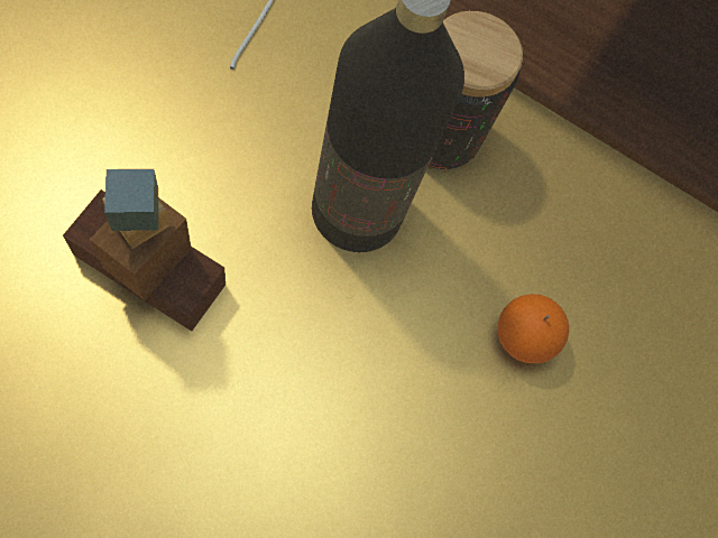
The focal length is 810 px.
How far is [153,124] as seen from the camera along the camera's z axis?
2.550 feet

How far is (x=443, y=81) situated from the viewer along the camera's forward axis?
1.747 ft

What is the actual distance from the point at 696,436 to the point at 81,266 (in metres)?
0.572

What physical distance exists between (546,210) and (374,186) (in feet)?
0.798

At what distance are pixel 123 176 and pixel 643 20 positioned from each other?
23.66 inches

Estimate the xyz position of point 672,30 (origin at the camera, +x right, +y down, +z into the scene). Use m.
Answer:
(0.334, -0.255, 0.883)

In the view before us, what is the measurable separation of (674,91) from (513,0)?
19.2 centimetres

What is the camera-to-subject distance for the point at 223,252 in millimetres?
742

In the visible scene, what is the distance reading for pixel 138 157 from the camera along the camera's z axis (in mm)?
764

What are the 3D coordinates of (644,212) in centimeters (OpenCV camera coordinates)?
(28.1, -5.6, 81.5)

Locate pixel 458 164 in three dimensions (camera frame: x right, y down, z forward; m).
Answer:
(0.096, -0.101, 0.790)

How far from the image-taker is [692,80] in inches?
34.02

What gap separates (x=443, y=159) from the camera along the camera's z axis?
2.548 ft

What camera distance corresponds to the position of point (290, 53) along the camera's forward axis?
825mm

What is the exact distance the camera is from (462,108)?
691 millimetres

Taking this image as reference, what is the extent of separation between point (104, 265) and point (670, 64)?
2.005 feet

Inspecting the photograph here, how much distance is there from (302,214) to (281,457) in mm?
226

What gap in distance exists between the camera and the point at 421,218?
78.1 centimetres
